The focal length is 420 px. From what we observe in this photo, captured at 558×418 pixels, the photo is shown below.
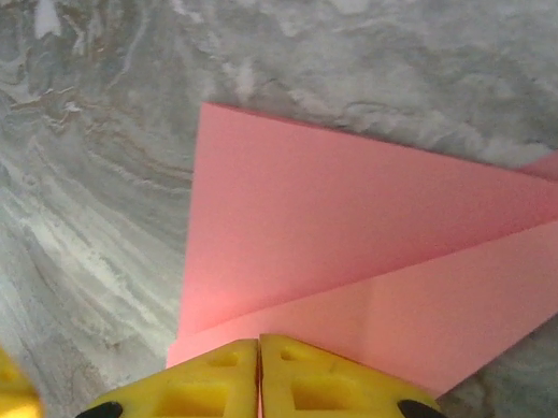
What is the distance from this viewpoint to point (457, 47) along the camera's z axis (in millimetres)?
70

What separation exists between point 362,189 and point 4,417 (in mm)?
127

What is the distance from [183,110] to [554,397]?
0.327ft

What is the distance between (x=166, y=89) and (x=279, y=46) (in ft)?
0.132

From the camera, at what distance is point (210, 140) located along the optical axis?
0.107 meters

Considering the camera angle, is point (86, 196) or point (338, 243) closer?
point (338, 243)

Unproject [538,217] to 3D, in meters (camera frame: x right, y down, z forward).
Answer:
(0.040, 0.001, 0.066)

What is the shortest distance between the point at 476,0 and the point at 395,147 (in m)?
0.026

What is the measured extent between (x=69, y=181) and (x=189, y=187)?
0.072 meters

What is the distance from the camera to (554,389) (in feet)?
0.229

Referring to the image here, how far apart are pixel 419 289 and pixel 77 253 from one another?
0.136m

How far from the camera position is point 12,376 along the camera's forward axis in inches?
5.41

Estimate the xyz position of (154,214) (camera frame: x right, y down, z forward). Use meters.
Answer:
(-0.039, 0.002, 0.128)

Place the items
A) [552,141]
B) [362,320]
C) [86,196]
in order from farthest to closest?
[86,196] → [362,320] → [552,141]

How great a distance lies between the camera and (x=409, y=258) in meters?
0.080

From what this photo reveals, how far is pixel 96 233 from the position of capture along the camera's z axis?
0.152 m

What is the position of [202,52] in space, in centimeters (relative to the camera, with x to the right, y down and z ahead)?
(-1.9, -4.0, 10.5)

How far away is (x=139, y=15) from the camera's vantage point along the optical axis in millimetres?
117

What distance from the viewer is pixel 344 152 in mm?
84

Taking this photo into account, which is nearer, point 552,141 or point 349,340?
point 552,141

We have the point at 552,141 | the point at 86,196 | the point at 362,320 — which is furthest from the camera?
the point at 86,196

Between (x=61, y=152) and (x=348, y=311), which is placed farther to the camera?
(x=61, y=152)

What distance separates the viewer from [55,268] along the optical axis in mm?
179
